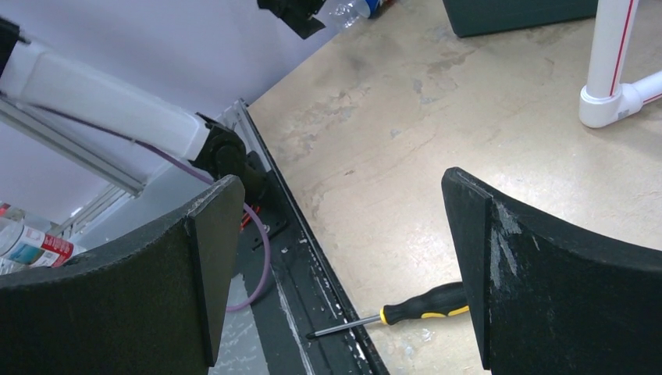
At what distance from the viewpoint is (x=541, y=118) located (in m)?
0.420

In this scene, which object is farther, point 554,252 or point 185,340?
point 185,340

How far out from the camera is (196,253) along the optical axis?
109mm

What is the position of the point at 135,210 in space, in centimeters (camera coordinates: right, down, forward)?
(-43.1, 4.1, 71.9)

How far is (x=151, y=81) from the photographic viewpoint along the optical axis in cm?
63.6

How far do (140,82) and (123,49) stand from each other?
6.0 cm

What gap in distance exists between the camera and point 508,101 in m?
0.453

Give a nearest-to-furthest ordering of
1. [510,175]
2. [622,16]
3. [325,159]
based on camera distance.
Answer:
[622,16] → [510,175] → [325,159]

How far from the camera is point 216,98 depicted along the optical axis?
2.299 ft

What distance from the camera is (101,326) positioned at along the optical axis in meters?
0.068

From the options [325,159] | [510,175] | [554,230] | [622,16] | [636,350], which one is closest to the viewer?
[636,350]

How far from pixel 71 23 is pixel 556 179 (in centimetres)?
73.9

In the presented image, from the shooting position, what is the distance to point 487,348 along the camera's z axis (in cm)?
11.0

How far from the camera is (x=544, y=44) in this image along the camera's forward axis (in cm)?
46.8

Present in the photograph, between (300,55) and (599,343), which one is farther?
(300,55)

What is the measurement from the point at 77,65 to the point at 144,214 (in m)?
0.425

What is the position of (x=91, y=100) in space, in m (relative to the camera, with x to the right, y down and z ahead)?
(-0.268, -0.100, 0.366)

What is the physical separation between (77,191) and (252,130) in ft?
1.368

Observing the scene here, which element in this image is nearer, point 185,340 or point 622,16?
point 185,340

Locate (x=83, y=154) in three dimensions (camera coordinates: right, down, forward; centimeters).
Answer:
(-48.5, -7.1, 64.1)

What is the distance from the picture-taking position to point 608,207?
34.1cm

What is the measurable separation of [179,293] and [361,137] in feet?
1.530

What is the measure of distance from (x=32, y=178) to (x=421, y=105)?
0.772 m
